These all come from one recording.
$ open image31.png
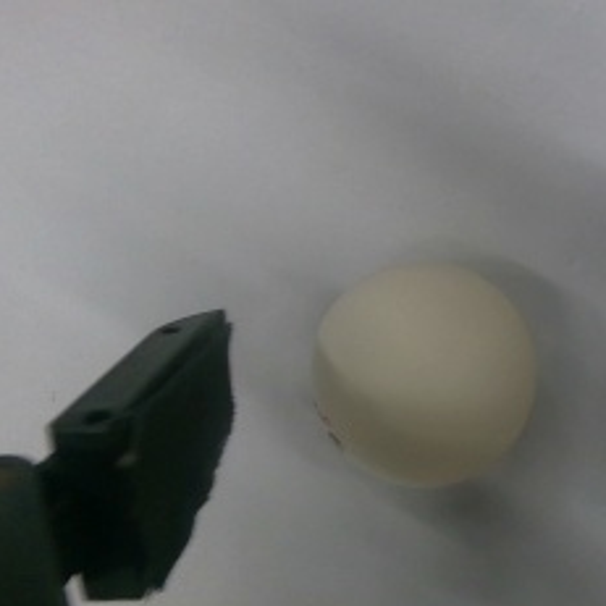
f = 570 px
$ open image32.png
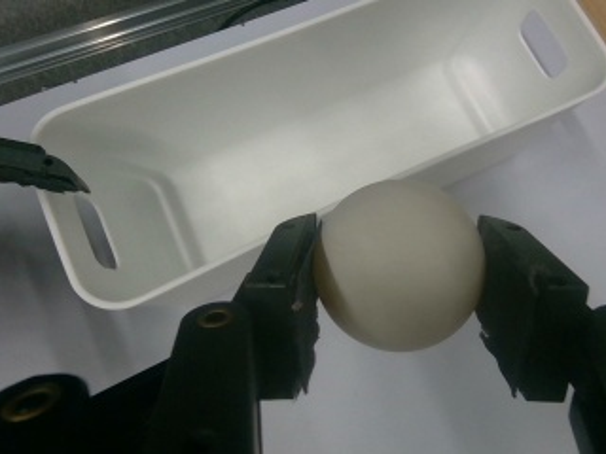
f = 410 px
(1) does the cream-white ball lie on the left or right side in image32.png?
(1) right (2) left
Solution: (1) right
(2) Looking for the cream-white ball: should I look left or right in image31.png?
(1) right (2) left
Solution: (1) right
